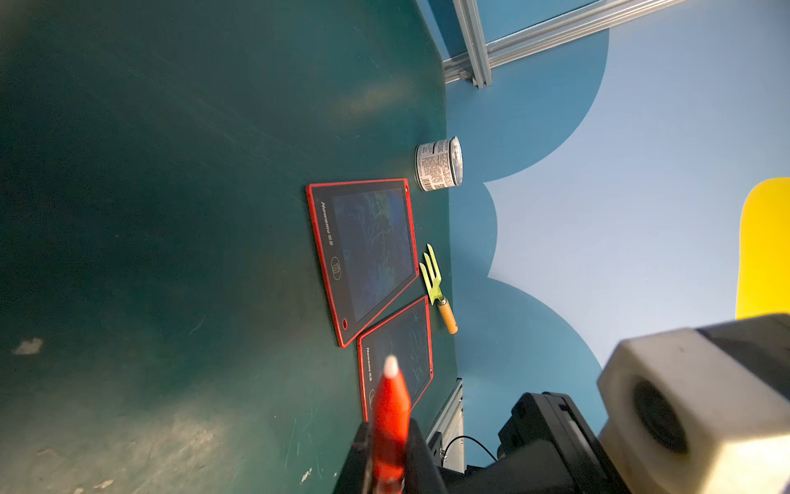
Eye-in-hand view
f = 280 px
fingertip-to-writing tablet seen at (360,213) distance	226 millimeters
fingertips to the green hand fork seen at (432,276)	412 millimeters
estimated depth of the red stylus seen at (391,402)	82 millimeters
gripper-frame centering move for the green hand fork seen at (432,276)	right: 76 millimeters and down: 150 millimeters
